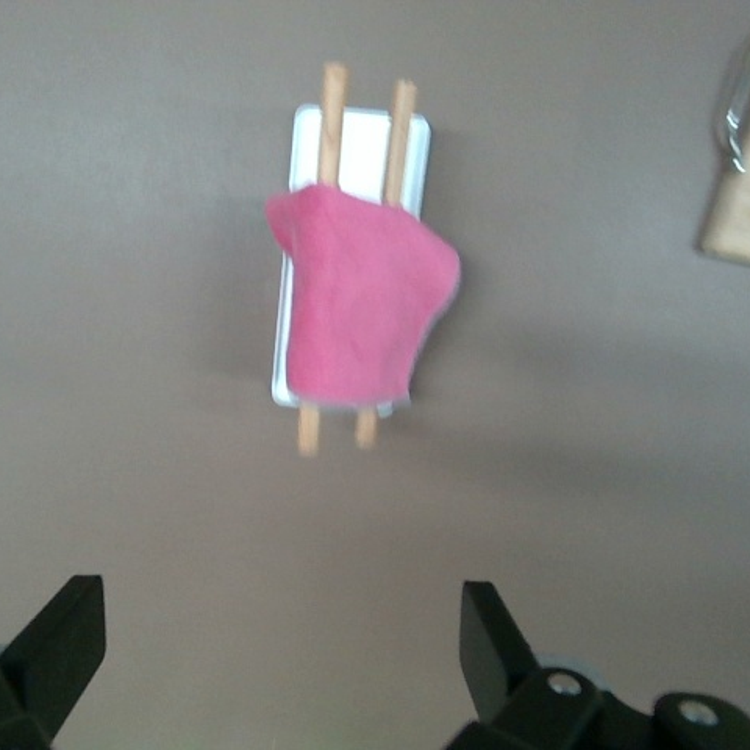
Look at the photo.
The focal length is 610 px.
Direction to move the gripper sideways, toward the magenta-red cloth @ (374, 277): right.
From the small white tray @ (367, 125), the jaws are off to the left as seen in the photo.
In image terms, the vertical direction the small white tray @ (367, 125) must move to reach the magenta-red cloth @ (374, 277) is down.
